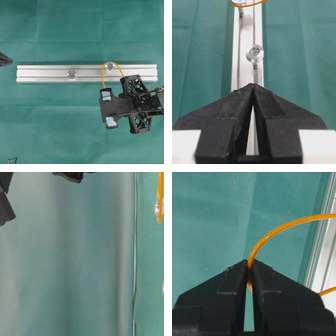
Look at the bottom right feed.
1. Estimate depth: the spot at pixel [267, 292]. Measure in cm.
8.4 cm
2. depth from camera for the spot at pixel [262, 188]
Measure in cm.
27.4 cm
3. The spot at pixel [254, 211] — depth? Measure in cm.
28.1 cm
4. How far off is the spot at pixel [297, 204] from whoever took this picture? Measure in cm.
28.3 cm
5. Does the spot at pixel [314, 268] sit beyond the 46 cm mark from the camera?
No
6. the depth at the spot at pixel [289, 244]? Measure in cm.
29.6 cm
